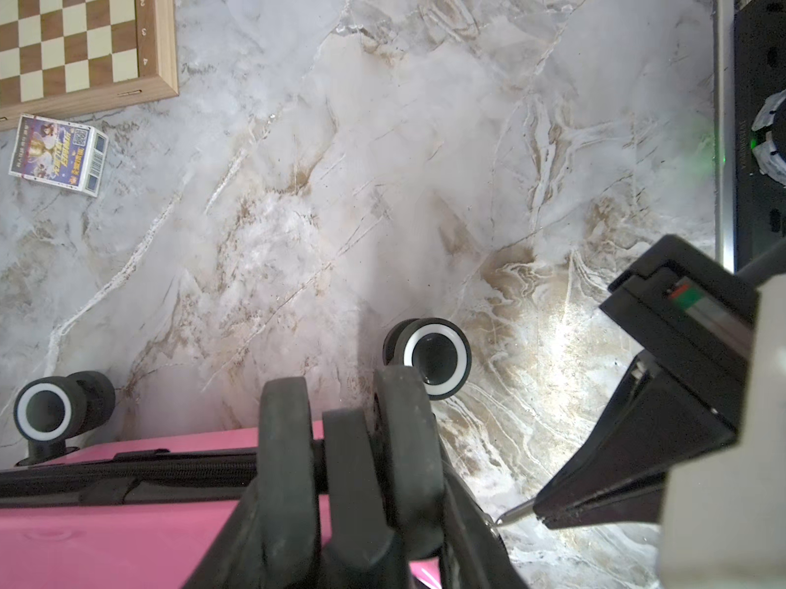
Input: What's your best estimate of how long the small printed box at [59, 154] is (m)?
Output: 0.089 metres.
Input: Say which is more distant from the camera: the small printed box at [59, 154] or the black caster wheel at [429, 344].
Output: The small printed box.
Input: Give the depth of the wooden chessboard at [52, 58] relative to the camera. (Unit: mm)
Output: 309 millimetres.
